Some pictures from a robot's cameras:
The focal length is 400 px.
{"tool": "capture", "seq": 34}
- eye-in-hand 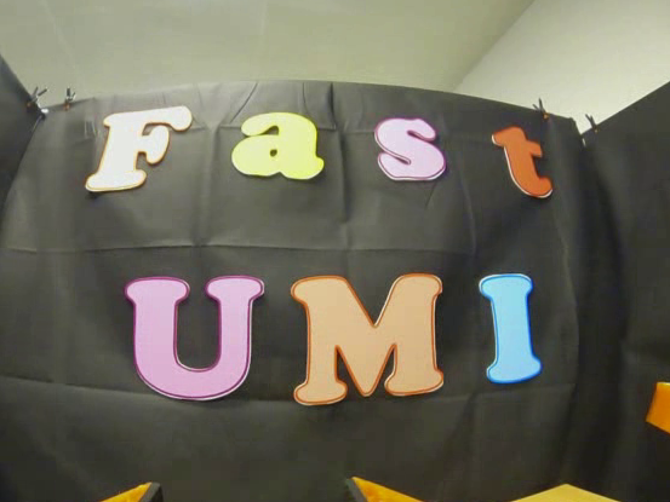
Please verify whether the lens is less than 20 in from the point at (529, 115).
no
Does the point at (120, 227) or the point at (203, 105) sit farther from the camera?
the point at (203, 105)
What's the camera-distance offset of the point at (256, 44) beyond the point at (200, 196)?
38.1 in
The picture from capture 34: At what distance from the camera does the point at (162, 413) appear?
24.8 in
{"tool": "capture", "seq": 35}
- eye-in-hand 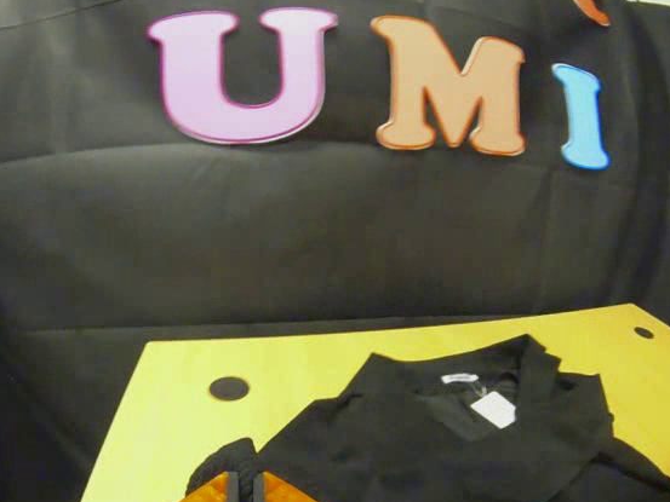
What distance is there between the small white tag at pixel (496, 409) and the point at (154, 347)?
18.2 in
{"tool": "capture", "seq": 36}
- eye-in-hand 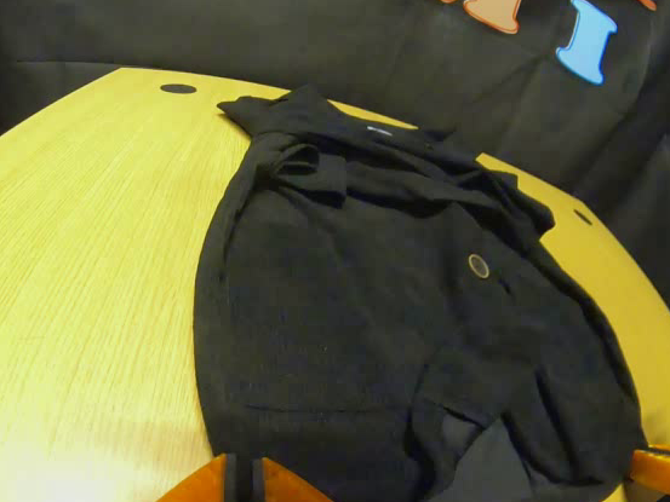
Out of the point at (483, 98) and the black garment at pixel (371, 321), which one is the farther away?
the point at (483, 98)
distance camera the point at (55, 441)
3.8 in
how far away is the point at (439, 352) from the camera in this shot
8.2 in
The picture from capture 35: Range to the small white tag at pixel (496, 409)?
15.4 in
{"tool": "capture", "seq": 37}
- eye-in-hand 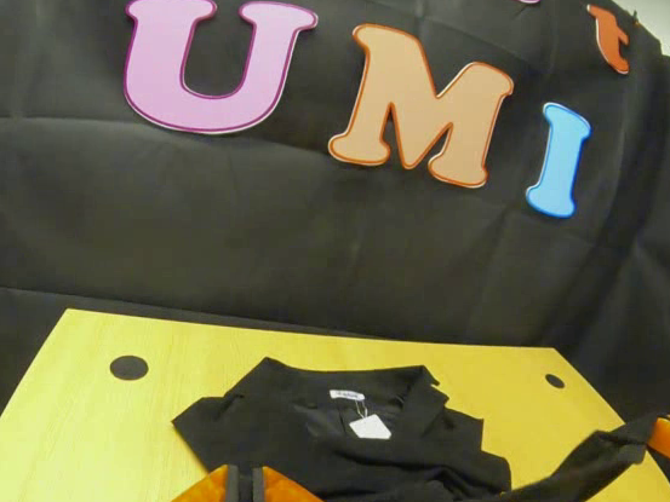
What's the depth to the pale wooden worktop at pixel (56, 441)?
10.0 in
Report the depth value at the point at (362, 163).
24.7 in
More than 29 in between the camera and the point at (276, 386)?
no
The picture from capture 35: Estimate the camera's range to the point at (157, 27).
19.6 in
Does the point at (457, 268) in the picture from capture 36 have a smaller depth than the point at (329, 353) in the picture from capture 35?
yes
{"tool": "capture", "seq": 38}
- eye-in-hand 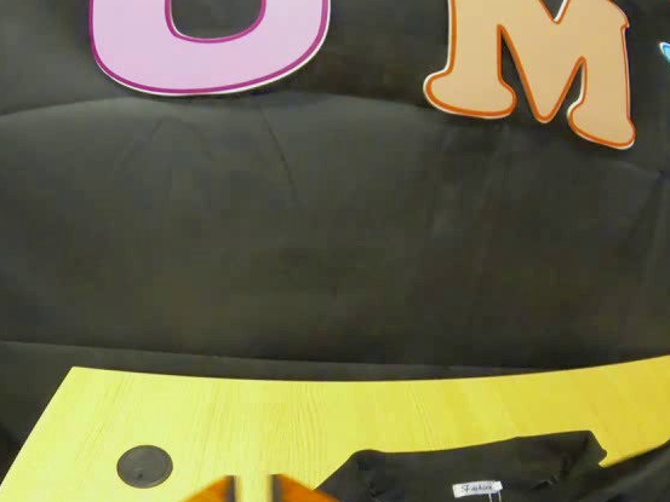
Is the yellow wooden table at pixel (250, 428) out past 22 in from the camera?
no
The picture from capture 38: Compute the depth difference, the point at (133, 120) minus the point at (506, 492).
2.5 in
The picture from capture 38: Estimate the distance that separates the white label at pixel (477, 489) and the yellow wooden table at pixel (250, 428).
8.7 in
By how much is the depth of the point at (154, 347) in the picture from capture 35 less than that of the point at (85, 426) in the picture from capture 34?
4.2 in
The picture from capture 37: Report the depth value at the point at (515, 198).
28.6 in
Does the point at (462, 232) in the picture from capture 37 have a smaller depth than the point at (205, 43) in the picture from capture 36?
no
